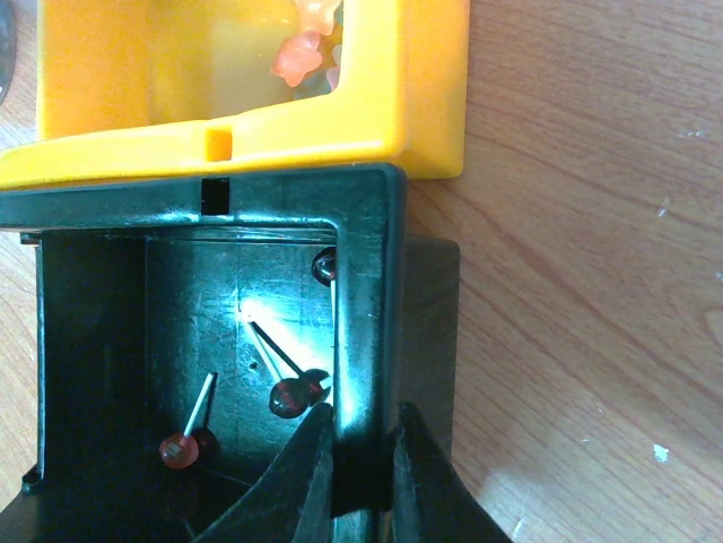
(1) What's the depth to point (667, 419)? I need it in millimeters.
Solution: approx. 115 mm
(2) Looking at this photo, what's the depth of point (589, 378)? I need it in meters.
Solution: approx. 0.123 m
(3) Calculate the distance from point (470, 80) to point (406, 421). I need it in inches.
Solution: approx. 4.2 in
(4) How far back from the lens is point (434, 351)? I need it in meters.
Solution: approx. 0.114 m
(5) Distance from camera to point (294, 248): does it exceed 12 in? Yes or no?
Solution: no
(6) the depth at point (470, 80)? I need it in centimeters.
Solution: approx. 13.7 cm
